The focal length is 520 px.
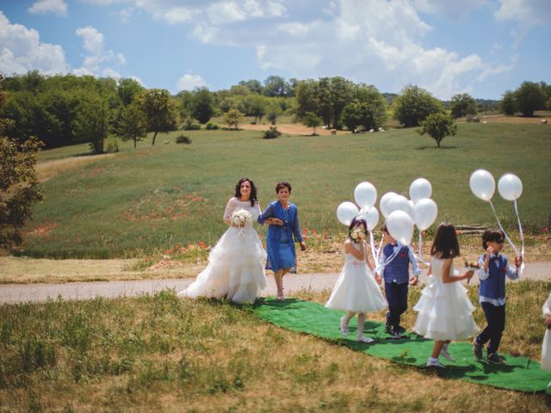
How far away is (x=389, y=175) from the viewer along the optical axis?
1702 inches

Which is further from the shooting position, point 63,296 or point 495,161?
point 495,161

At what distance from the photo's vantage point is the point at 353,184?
135 ft

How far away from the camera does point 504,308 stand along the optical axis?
313 inches

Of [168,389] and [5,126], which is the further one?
[5,126]

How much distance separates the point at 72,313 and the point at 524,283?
34.0 feet

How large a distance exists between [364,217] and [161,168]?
46101 millimetres

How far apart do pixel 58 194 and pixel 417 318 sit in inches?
1686

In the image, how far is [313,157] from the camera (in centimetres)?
5825

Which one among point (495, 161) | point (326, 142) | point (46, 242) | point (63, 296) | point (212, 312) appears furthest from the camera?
point (326, 142)

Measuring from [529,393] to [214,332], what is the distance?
5.17 meters

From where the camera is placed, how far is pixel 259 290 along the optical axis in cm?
1205

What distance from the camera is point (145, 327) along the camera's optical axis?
32.4 ft

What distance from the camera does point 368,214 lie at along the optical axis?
998 centimetres

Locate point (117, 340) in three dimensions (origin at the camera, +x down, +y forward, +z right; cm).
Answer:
(234, 915, -276)

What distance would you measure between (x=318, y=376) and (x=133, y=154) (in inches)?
2348

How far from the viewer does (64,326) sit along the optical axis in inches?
386

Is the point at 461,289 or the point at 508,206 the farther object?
the point at 508,206

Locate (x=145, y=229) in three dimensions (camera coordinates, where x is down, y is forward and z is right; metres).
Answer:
(1.34, 30.80, -7.62)

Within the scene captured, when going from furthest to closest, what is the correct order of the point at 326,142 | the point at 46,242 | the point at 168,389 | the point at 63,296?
the point at 326,142
the point at 46,242
the point at 63,296
the point at 168,389

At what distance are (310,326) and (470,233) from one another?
42.4 feet

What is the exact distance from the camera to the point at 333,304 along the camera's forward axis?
8734 millimetres

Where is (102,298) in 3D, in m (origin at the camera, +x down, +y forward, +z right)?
(2.10, 11.89, -3.92)
